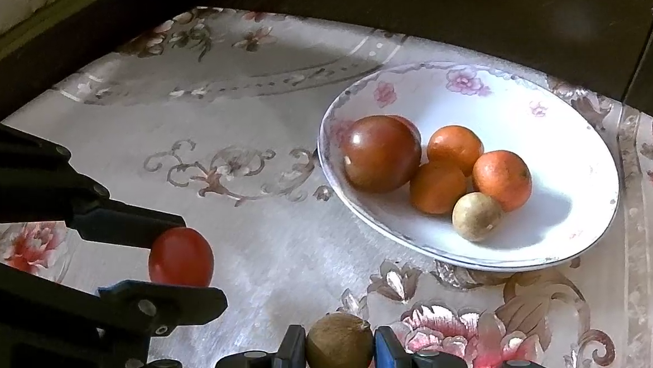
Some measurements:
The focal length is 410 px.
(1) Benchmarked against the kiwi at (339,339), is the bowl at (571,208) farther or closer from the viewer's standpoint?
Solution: farther
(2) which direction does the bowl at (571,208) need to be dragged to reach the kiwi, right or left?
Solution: left
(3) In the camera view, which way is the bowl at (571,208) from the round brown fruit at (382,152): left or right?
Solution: right
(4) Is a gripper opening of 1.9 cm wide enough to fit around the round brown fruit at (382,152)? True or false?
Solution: false
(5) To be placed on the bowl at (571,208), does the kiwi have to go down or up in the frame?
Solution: up
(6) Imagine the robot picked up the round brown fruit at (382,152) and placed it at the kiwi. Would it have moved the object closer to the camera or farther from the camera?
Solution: closer
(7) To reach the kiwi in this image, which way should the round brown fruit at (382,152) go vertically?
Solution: down
